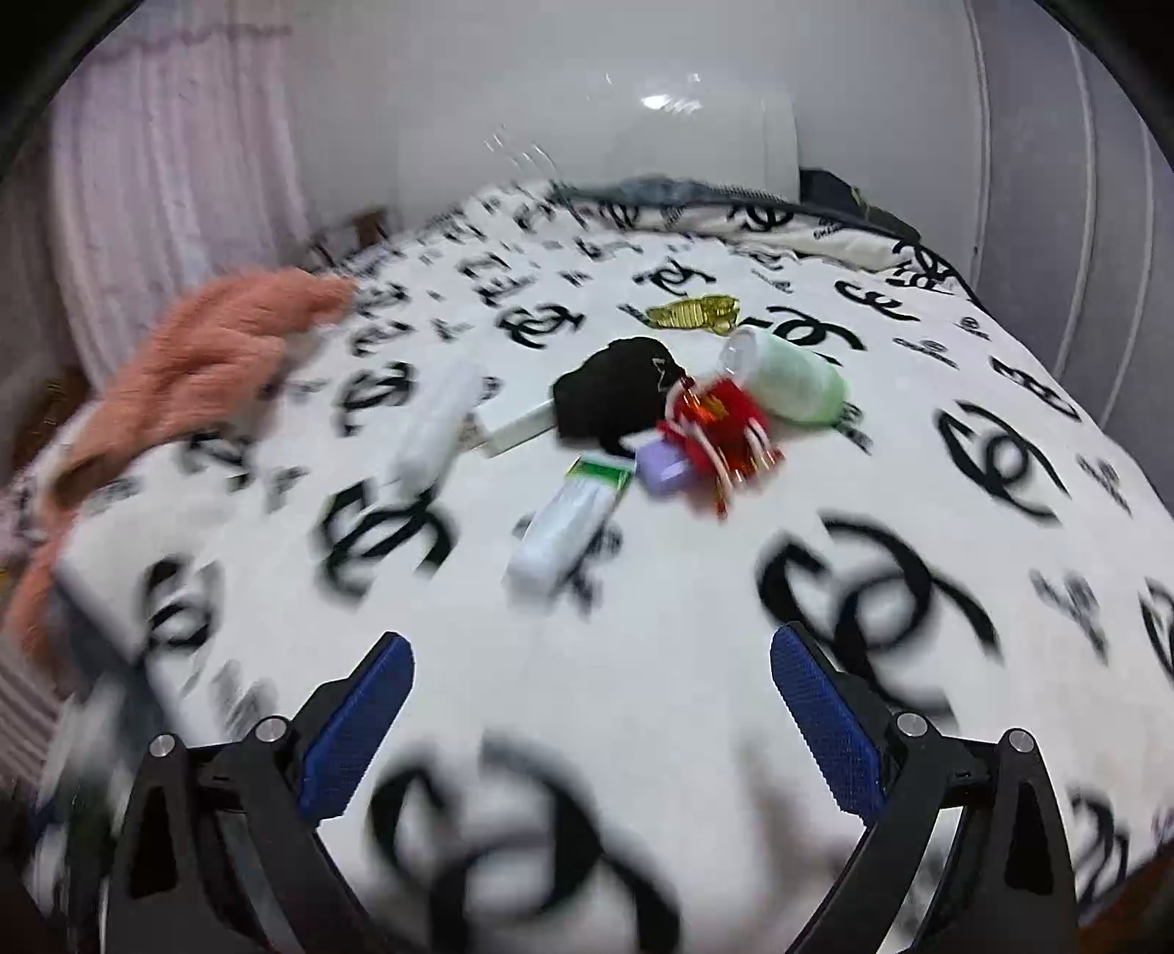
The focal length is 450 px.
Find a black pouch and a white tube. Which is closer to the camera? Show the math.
Black pouch: pixel (621, 396), depth ≈ 27.0 cm
White tube: pixel (569, 525), depth ≈ 21.7 cm
Compare the depths: 21.7 < 27.0
Answer: white tube
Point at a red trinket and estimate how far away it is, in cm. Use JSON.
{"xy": [723, 433], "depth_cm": 22.6}
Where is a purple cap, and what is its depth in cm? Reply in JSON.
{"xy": [665, 466], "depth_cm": 24.4}
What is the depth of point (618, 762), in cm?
14.1
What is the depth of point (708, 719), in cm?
14.7
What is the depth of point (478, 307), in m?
0.517
